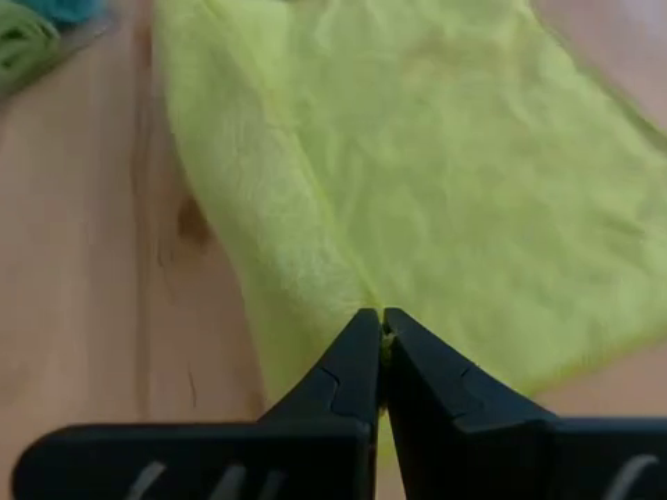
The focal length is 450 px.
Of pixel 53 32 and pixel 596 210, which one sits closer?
pixel 596 210

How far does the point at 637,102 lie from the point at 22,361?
322 mm

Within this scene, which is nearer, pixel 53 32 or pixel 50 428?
pixel 50 428

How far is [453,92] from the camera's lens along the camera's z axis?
252 mm

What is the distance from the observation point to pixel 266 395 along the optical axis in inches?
6.75

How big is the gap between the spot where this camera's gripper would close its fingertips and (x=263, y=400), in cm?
8.2

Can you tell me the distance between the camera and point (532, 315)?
0.577 feet

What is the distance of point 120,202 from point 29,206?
53 mm

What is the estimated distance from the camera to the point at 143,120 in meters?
0.278

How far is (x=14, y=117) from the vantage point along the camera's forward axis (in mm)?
295

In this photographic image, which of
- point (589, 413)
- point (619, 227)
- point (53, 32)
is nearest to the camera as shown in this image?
point (589, 413)

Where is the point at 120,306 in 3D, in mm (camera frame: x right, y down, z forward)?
(-96, 25, 203)

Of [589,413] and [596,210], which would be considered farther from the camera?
[596,210]

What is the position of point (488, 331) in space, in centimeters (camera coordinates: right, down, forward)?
(6.0, 3.2, 17.4)

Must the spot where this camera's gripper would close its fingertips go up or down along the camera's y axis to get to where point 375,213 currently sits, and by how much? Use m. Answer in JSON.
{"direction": "up", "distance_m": 0.036}

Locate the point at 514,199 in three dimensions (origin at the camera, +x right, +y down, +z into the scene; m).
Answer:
(0.084, -0.024, 0.209)

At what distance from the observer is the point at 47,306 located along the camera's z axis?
207 mm

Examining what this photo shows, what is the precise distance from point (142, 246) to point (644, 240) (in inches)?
8.94

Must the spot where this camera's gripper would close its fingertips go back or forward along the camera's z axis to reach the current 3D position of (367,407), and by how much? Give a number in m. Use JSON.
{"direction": "back", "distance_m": 0.047}

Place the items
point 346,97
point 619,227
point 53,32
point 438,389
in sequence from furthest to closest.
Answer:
point 53,32 → point 346,97 → point 619,227 → point 438,389

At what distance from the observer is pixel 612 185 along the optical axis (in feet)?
0.677

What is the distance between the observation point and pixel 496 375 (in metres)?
0.164

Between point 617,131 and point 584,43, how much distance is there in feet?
0.253

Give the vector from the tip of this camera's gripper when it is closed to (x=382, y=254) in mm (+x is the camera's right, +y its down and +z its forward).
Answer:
(10, -17, 89)

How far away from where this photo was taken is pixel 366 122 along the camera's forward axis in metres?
0.239

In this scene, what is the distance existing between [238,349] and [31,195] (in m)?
0.162

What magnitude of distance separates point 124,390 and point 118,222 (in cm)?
9.1
